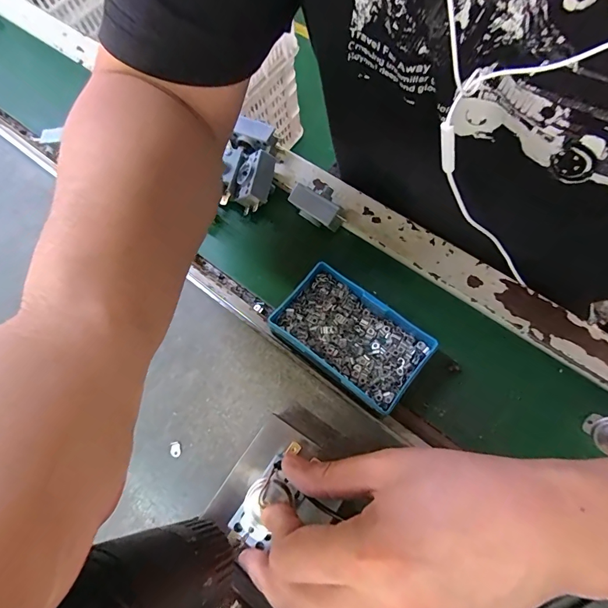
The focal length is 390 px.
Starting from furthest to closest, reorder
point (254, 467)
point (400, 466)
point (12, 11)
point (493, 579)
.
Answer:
point (12, 11) > point (254, 467) > point (400, 466) > point (493, 579)

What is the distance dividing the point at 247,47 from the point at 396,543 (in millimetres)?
270

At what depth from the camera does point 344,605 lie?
162 millimetres

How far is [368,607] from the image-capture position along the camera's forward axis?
0.157 meters

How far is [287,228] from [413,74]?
0.555 ft

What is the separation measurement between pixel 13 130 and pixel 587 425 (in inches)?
24.71

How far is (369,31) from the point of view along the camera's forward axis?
0.239 m

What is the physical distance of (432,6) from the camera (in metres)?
0.195

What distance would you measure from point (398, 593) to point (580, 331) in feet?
0.835

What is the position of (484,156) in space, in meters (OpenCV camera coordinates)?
(0.127, -0.104, 0.273)

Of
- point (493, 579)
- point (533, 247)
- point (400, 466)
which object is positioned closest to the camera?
point (493, 579)

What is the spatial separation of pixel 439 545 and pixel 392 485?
3.0 centimetres

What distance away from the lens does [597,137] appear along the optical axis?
0.664 ft

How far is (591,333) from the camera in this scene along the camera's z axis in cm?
30.6

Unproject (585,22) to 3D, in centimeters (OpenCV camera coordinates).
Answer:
(12.2, -12.2, 16.8)

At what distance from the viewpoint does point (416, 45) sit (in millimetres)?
225

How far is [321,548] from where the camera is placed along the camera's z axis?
16.0 centimetres

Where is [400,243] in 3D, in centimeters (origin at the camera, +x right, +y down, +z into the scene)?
(8.6, -5.3, 34.4)

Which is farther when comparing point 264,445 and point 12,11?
point 12,11

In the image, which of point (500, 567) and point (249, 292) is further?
point (249, 292)

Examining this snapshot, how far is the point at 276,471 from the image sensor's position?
0.222m

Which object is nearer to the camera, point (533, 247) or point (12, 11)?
point (533, 247)

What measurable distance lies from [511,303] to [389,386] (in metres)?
0.124
